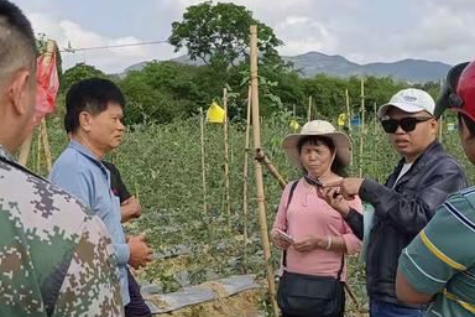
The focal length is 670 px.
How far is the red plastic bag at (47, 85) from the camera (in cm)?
355.7
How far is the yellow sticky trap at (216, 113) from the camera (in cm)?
840.6
